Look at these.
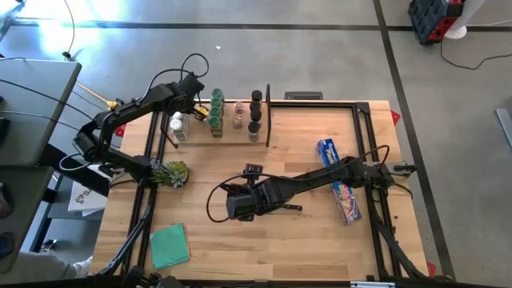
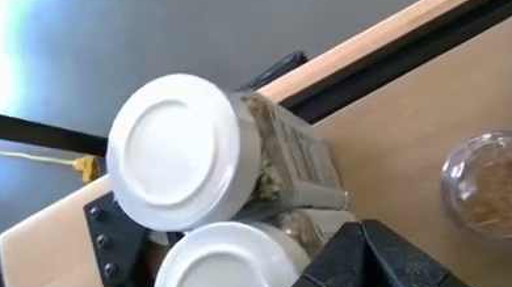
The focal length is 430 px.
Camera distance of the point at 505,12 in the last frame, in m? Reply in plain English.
Its depth is about 0.197 m.
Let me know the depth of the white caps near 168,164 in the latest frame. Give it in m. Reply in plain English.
I'd say 0.121 m.
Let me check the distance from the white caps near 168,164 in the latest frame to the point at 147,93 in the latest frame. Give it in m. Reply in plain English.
Roughly 0.022 m.
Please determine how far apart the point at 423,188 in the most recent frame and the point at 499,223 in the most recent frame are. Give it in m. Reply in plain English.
Looks like 0.064 m.
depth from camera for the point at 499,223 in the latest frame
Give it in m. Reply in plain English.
The depth is 0.123 m.
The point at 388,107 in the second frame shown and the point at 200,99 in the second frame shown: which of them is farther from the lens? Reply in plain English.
Probably the point at 388,107 in the second frame shown.
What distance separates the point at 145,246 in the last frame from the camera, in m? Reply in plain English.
Roughly 0.285 m from the viewpoint.
